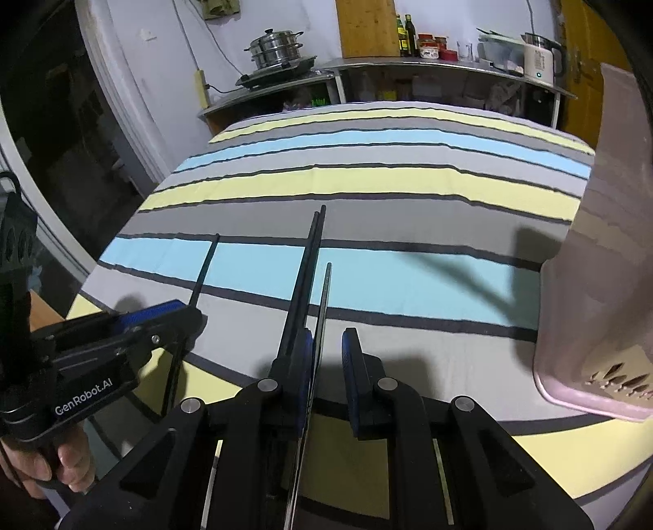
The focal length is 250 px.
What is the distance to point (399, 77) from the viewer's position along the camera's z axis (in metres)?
0.966

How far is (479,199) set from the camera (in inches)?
6.61

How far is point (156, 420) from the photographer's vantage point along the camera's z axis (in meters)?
0.116

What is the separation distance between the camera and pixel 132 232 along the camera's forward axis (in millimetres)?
273

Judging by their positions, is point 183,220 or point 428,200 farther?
point 183,220

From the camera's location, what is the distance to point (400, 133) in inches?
10.29

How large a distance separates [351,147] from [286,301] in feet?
0.649

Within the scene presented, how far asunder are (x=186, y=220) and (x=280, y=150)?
0.149m

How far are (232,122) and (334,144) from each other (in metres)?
1.275

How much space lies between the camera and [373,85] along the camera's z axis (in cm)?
102.6

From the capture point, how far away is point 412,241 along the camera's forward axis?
6.19 inches

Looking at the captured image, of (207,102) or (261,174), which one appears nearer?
(261,174)

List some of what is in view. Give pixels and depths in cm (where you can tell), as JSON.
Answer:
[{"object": "thin grey stick", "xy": [325, 302], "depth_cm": 14.5}, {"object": "pink utensil basket", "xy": [608, 285]}]

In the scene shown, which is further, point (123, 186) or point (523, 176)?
point (123, 186)

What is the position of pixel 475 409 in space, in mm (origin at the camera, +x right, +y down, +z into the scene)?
(48, 43, 60)

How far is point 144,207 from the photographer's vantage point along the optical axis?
314mm

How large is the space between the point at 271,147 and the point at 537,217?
32.3cm

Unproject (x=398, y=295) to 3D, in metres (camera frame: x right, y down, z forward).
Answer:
(0.041, 0.012, 0.137)
